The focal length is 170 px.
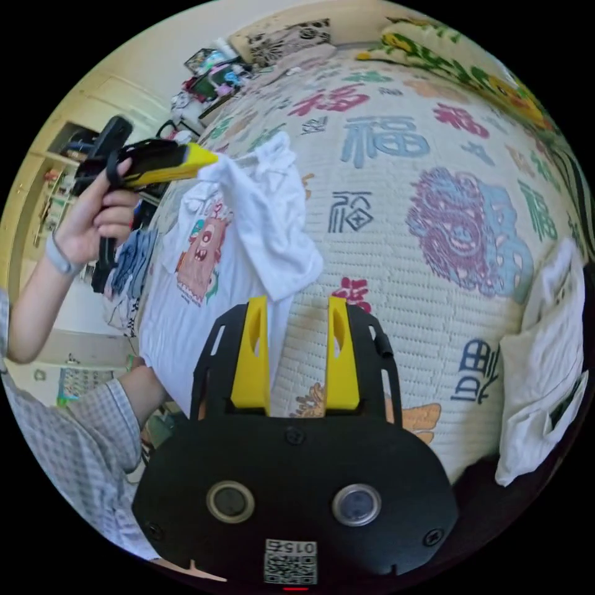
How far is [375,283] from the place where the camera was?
0.20 metres

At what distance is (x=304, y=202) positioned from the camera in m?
0.26

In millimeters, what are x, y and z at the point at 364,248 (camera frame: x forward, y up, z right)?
(208, 69, 83)

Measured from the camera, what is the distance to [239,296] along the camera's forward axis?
292 millimetres

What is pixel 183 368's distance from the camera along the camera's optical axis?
0.36 meters

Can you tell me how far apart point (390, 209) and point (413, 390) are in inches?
9.05

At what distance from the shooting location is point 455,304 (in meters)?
0.15

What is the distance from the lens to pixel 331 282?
22.3 centimetres

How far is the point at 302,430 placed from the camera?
46 mm

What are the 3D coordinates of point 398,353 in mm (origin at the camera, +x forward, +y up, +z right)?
(174, -58, 112)

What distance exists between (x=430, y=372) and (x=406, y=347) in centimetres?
4.3

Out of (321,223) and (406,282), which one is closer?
(406,282)

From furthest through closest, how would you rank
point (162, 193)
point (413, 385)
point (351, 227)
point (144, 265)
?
point (162, 193), point (144, 265), point (351, 227), point (413, 385)

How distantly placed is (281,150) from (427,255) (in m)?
0.33

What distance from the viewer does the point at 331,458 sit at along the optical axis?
39mm

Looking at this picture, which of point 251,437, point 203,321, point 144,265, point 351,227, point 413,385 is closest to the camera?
point 251,437

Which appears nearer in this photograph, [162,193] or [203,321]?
[203,321]

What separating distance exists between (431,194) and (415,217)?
0.163 feet

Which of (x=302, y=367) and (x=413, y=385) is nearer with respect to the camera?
(x=413, y=385)

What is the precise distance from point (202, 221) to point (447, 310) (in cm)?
54.4

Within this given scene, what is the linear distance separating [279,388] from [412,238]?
27.1 cm

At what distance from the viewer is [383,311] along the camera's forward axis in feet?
0.62

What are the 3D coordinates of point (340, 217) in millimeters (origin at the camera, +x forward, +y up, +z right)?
(228, 122, 58)
